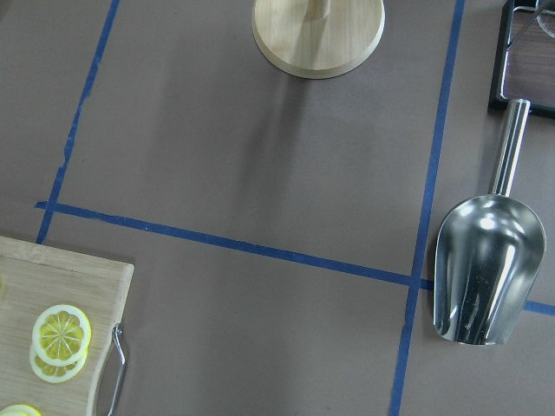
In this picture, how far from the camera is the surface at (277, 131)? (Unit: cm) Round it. approximately 45 centimeters
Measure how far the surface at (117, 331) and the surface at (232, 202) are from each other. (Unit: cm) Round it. approximately 18 centimeters
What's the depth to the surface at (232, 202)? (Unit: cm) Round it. approximately 44 centimeters
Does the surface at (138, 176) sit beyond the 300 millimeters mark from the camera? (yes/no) yes
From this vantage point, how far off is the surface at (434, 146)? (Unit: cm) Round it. approximately 44 centimeters
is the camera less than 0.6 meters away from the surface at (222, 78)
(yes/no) yes
